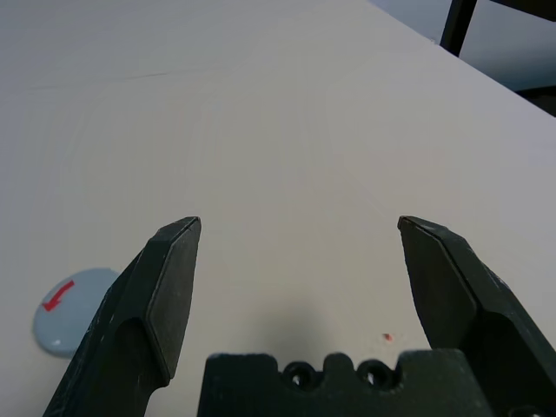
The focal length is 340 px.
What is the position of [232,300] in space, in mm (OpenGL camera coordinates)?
(-22, -50, -185)

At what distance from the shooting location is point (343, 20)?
0.541 m

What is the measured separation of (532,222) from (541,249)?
0.075 feet

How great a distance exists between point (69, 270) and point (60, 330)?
4.2cm

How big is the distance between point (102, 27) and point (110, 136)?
0.387m

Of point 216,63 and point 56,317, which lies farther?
point 216,63

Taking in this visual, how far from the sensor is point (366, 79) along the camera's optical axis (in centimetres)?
38.0

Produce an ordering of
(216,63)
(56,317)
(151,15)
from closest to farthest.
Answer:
1. (56,317)
2. (216,63)
3. (151,15)

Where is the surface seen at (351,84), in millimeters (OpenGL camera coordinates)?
(85, 134, -372)

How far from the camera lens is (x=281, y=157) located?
278 mm

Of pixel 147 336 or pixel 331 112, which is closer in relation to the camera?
pixel 147 336

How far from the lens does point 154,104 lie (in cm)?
35.6

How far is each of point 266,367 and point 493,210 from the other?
0.225 meters

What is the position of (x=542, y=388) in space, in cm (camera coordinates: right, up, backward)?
(5.1, -3.4, -6.4)

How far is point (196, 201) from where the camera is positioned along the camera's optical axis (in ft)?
0.798

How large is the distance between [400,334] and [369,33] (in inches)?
18.19

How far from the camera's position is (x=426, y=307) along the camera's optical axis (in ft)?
0.337

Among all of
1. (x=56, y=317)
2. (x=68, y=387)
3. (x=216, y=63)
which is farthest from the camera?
(x=216, y=63)

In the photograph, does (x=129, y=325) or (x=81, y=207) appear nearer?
(x=129, y=325)

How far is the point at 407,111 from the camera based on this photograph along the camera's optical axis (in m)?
0.325

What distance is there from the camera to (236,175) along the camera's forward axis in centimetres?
26.3

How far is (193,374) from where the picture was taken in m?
0.157

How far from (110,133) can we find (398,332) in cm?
29.1
